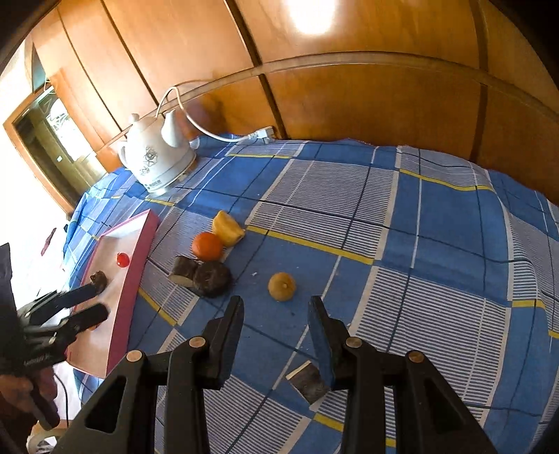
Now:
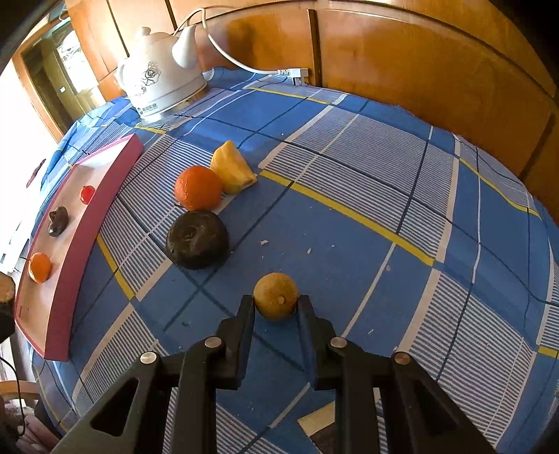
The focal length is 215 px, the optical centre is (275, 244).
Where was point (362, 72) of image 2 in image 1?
[313, 119]
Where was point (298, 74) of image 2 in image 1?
[264, 134]
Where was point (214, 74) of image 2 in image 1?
[199, 143]
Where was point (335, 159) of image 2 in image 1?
[296, 206]
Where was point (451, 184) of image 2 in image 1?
[390, 196]
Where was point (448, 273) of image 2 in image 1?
[386, 266]
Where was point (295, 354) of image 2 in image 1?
[281, 338]
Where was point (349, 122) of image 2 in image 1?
[306, 170]
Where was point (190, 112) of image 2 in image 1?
[189, 184]
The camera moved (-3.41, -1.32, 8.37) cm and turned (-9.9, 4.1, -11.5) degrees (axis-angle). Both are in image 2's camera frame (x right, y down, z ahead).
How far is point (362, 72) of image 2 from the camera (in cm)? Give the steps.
Same point in image 1: (313, 119)
Lens distortion: too large to triangulate
Depth by eye ≈ 23.1 cm
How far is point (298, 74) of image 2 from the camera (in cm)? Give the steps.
Same point in image 1: (264, 134)
Lens distortion: too large to triangulate
Depth by eye ≈ 27.2 cm
